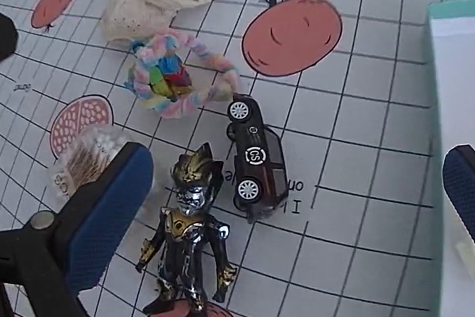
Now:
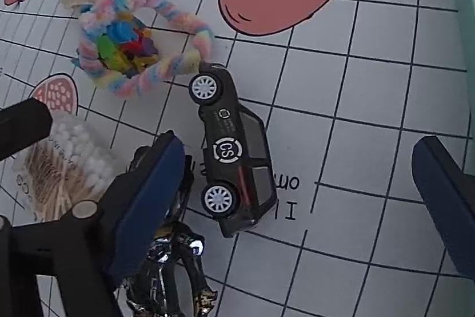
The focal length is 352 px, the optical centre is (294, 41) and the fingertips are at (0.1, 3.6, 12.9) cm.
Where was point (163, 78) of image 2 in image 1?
[201, 103]
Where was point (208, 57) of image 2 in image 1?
[237, 90]
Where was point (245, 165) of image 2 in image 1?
[268, 167]
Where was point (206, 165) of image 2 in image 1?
[236, 167]
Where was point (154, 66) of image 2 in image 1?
[194, 94]
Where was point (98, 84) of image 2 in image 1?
[141, 106]
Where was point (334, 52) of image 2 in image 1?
[332, 91]
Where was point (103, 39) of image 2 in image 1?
[155, 70]
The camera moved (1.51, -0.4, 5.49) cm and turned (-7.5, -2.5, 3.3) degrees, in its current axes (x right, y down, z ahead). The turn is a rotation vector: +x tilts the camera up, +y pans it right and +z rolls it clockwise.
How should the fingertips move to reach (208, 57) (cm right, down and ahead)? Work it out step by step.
Match in image 1: (237, 90)
Lens distortion: small
Without the rotation = (237, 90) rotated by (7.5, 2.5, -3.3) degrees = (255, 46)
Parallax in x = 255 − 208 = 47 px
Pixels from centre = 255 − 294 = -39 px
Depth = (focal length × move right − pixels from centre × move ahead) / parallax = (352 × 1.51 − (-39) × 5.49) / 47 = (531.52 − (-214.11)) / 47 = 745.63 / 47 = 15.9 cm
Right of the camera = (x − centre x) × depth / focal length = (208 − 294) × 15.9 / 352 = -3.9 cm
Down from the camera = (y − centre y) × depth / focal length = (57 − 41) × 15.9 / 352 = 0.7 cm
Offset = (right, down, depth) − fingertips = (-3.9, 0.7, 15.9) − (0.1, 3.6, 12.9) = (-4.0, -2.9, 3.0) cm
Between the fingers? no
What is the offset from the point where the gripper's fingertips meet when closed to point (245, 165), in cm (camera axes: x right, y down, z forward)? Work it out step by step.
Match in image 1: (268, 167)
Lens distortion: small
Without the rotation = (268, 167) rotated by (7.5, 2.5, -3.3) degrees = (290, 118)
Parallax in y = 118 − 165 = -47 px
Pixels from centre = 118 − 41 = 77 px
Depth = (focal length × move down − pixels from centre × move ahead) / parallax = (352 × (-0.4) − 77 × 5.49) / (-47) = (-140.8 − 422.73) / (-47) = -563.53 / (-47) = 12.0 cm
Right of the camera ≈ -1.7 cm
Down from the camera ≈ 4.4 cm
Offset = (right, down, depth) − fingertips = (-1.7, 4.4, 12.0) − (0.1, 3.6, 12.9) = (-1.8, 0.8, -0.9) cm
Between the fingers? yes
